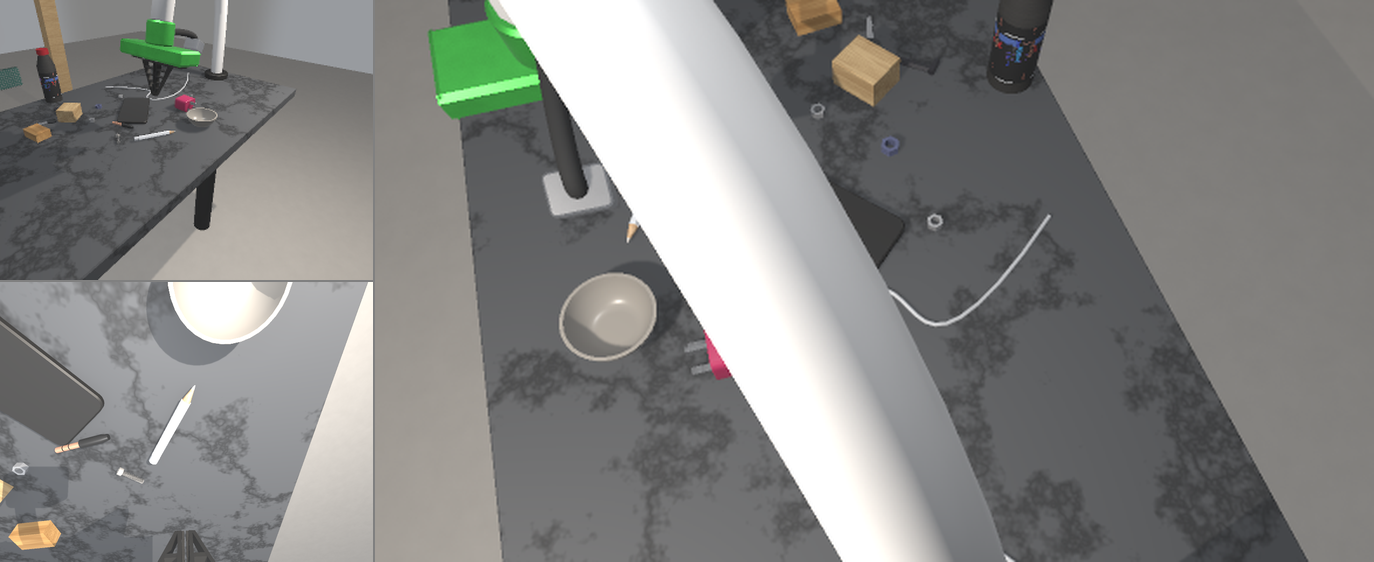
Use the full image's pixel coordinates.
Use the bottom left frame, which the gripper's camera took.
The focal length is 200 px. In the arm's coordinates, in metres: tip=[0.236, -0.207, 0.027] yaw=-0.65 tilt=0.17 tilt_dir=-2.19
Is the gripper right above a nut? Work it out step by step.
Nut: pixel (20, 468)
Going straight down, the gripper lands at: (181, 432)
Offset right in the picture ≈ -0.191 m
Offset up in the picture ≈ -0.043 m
Picture right, in the arm's axes = (cos(yaw), sin(yaw)) = (cos(-0.65), sin(-0.65)) = (0.796, -0.605)
Picture up, in the arm's axes = (-sin(yaw), cos(yaw)) = (0.605, 0.796)
Move = offset right × picture right + offset up × picture up = -0.191 × (0.796, -0.605) + (-0.043) × (0.605, 0.796) = (-0.178, 0.081) m
Target = tip + move = (0.236, -0.207) + (-0.178, 0.081) = (0.058, -0.126) m
Distance to move = √((-0.178)² + 0.081²) = 0.196 m
Lined up (within 0.02 m)? 0.196 ≥ 0.02, so no
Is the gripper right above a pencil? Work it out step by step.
Pencil: pixel (172, 427)
Going straight down, the gripper lands at: (181, 432)
Offset right in the picture ≈ -0.009 m
Offset up in the picture ≈ 0.014 m
Picture right, in the arm's axes = (cos(yaw), sin(yaw)) = (cos(-0.65), sin(-0.65)) = (0.796, -0.605)
Picture up, in the arm's axes = (-sin(yaw), cos(yaw)) = (0.605, 0.796)
Move = offset right × picture right + offset up × picture up = -0.009 × (0.796, -0.605) + 0.014 × (0.605, 0.796) = (0.001, 0.017) m
Target = tip + move = (0.236, -0.207) + (0.001, 0.017) = (0.237, -0.190) m
Distance to move = √(0.001² + 0.017²) = 0.017 m
Lined up (within 0.02 m)? 0.017 < 0.02, so yes
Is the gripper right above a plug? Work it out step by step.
Plug: pixel (84, 443)
Going straight down, the gripper lands at: (181, 432)
Offset right in the picture ≈ -0.102 m
Offset up in the picture ≈ -0.003 m
Picture right, in the arm's axes = (cos(yaw), sin(yaw)) = (cos(-0.65), sin(-0.65)) = (0.796, -0.605)
Picture up, in the arm's axes = (-sin(yaw), cos(yaw)) = (0.605, 0.796)
Move = offset right × picture right + offset up × picture up = -0.102 × (0.796, -0.605) + (-0.003) × (0.605, 0.796) = (-0.083, 0.059) m
Target = tip + move = (0.236, -0.207) + (-0.083, 0.059) = (0.153, -0.148) m
Distance to move = √((-0.083)² + 0.059²) = 0.102 m
Lined up (within 0.02 m)? 0.102 ≥ 0.02, so no
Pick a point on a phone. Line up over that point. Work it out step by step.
Phone: pixel (42, 390)
Going straight down, the gripper lands at: (181, 432)
Offset right in the picture ≈ -0.122 m
Offset up in the picture ≈ 0.057 m
Picture right, in the arm's axes = (cos(yaw), sin(yaw)) = (cos(-0.65), sin(-0.65)) = (0.796, -0.605)
Picture up, in the arm's axes = (-sin(yaw), cos(yaw)) = (0.605, 0.796)
Move = offset right × picture right + offset up × picture up = -0.122 × (0.796, -0.605) + 0.057 × (0.605, 0.796) = (-0.063, 0.119) m
Target = tip + move = (0.236, -0.207) + (-0.063, 0.119) = (0.173, -0.088) m
Distance to move = √((-0.063)² + 0.119²) = 0.135 m
Lined up to begin with (within 0.02 m)? 0.135 ≥ 0.02, so no
